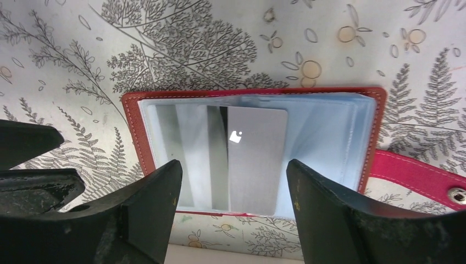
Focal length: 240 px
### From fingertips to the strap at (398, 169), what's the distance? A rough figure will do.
102 mm

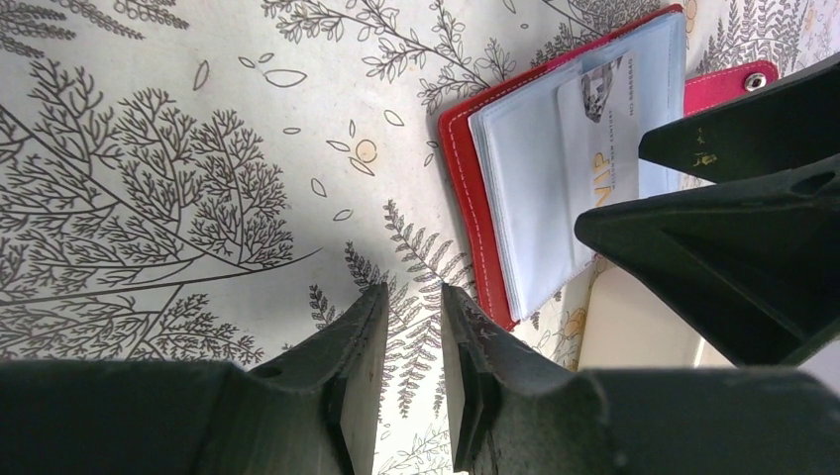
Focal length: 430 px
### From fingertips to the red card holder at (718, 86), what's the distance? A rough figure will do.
220 mm

